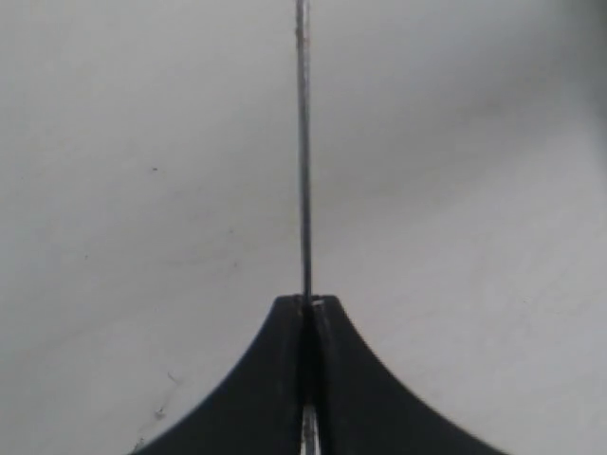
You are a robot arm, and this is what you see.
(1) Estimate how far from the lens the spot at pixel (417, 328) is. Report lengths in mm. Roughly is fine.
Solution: Around 232 millimetres
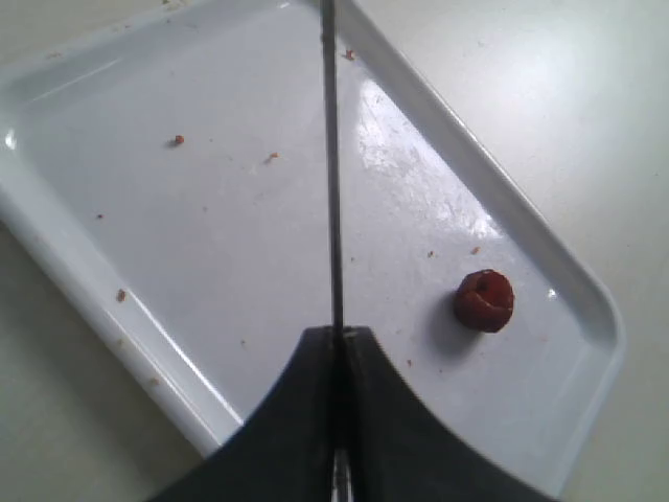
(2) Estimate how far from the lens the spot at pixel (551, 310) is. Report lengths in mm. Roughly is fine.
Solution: Around 256 millimetres
